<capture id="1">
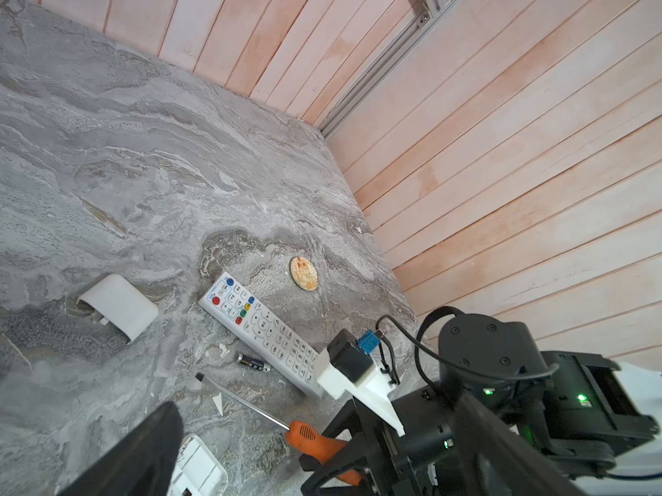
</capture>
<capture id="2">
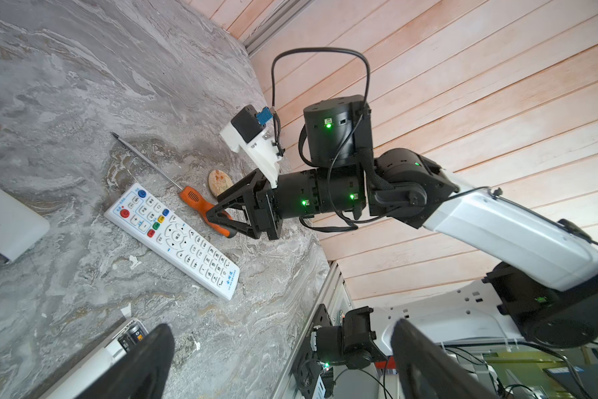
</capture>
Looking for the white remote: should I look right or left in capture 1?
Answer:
left
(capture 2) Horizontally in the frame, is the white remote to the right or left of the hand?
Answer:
left
